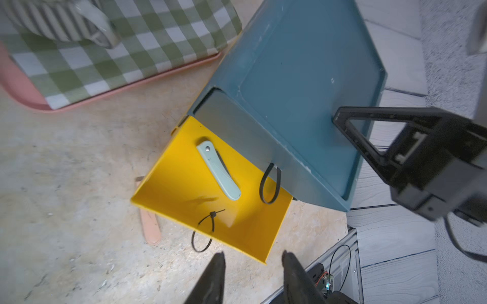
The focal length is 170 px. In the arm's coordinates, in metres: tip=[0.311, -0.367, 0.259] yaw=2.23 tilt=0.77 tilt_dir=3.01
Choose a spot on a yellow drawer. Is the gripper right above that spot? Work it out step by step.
Yellow drawer: pixel (169, 192)
Spot straight below the gripper: (180, 204)
Error right in the image: about -0.015 m
Error up in the image: about 0.017 m
Image right, in the arm's axes = (cos(yaw), sin(yaw)) = (cos(2.23), sin(2.23)) = (-0.612, 0.790)
Image up, in the arm's axes = (-sin(yaw), cos(yaw)) = (-0.790, -0.612)
Move = error right * image right + error up * image up = -0.015 * (-0.612, 0.790) + 0.017 * (-0.790, -0.612) = (-0.004, -0.022) m
Goal = tip + move = (0.311, -0.367) + (-0.004, -0.022) = (0.307, -0.389) m
Length of the move = sqrt((-0.004)^2 + (-0.022)^2) = 0.022 m
Lined up (within 0.02 m)? 0.022 >= 0.02, so no
